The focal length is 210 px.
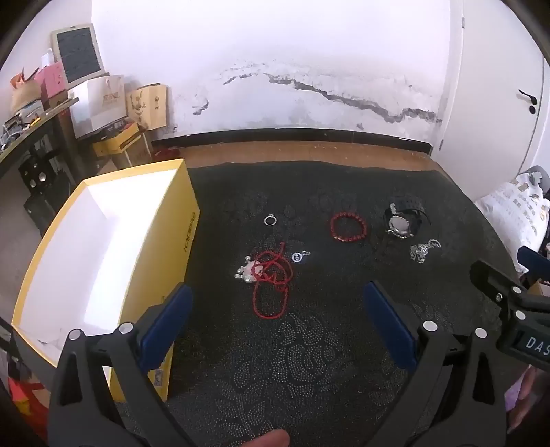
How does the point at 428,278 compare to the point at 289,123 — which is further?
the point at 289,123

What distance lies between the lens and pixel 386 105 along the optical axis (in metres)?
1.292

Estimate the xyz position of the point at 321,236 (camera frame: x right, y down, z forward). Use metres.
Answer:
(0.070, 0.021, 0.314)

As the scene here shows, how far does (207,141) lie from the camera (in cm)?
152.9

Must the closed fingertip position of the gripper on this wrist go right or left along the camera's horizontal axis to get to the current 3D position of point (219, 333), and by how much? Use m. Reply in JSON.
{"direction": "left", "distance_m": 0.065}

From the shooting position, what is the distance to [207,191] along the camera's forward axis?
395 mm

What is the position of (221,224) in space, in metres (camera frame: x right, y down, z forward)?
(-0.088, 0.001, 0.335)

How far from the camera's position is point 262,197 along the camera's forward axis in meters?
0.376

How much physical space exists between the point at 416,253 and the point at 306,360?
236 millimetres

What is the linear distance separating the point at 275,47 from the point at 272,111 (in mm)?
495

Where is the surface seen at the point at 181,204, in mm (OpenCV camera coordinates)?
(-129, -26, 267)

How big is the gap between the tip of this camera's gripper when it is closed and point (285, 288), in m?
0.134

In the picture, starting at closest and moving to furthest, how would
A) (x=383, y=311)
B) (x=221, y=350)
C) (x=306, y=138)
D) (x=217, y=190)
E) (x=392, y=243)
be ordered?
(x=383, y=311)
(x=221, y=350)
(x=392, y=243)
(x=217, y=190)
(x=306, y=138)

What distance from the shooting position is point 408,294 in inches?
9.32

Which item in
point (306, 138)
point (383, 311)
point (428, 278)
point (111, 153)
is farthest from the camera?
point (306, 138)

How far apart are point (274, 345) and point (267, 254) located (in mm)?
127

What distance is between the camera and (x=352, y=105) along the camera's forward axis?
132.5cm

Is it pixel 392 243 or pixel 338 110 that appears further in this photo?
pixel 338 110

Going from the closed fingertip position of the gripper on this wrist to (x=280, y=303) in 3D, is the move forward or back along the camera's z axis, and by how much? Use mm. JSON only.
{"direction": "forward", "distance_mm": 112}

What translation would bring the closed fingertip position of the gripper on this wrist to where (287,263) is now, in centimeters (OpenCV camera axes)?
(1.7, 1.9, 15.1)

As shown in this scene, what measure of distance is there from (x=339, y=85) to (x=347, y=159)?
56.5 cm

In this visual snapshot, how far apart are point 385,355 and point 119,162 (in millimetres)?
1504

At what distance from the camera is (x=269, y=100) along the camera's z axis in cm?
132.6

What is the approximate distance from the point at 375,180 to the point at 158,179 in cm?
42.7

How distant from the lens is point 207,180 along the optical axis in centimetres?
42.4

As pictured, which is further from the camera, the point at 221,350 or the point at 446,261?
the point at 446,261

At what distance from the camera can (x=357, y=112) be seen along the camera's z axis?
1.363 meters
